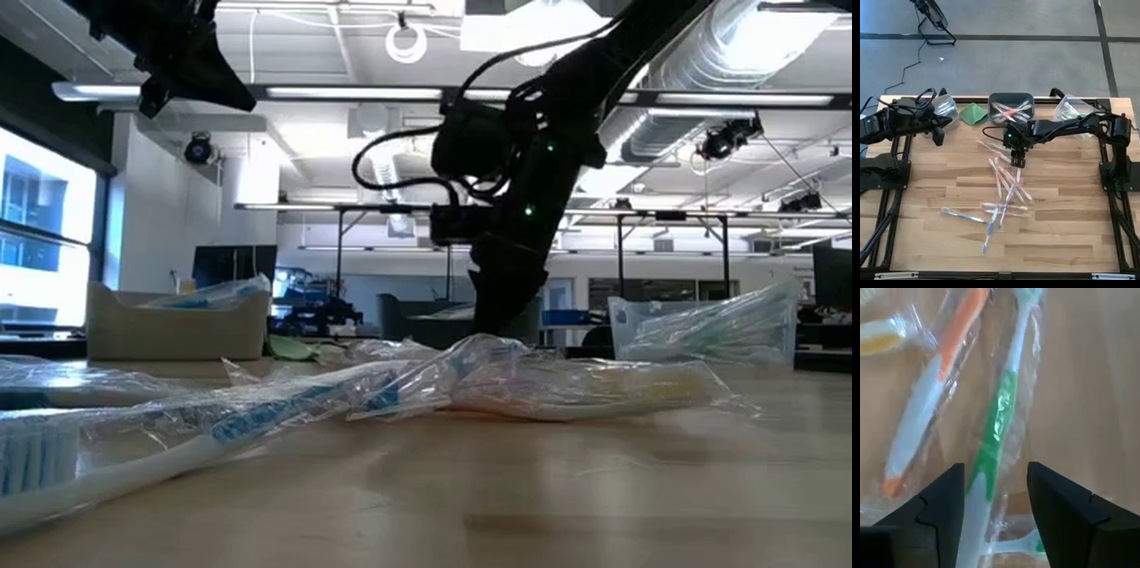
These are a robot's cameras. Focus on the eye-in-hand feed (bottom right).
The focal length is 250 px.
What planar move lines the claw up with the green-and-white toothbrush at <996, 428>, no forward motion?

Left 0.1 centimeters, up 1.3 centimeters

If the end effector travels 4 centimeters straight along where it's pointed, does it stop short of the green-and-white toothbrush at <996, 428>? Reply YES or NO.

NO

